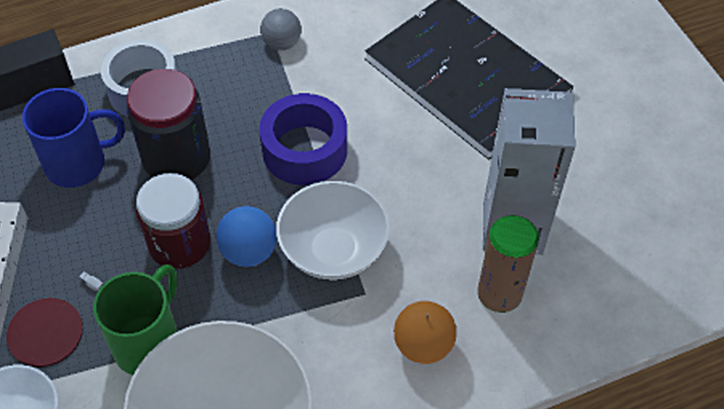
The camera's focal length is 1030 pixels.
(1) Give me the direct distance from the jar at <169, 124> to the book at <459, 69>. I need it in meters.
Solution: The direct distance between the jar at <169, 124> and the book at <459, 69> works out to 0.41 m.
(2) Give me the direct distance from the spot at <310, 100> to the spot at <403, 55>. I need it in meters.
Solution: The direct distance between the spot at <310, 100> and the spot at <403, 55> works out to 0.16 m.
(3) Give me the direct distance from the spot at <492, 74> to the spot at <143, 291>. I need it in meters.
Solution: The direct distance between the spot at <492, 74> and the spot at <143, 291> works out to 0.55 m.
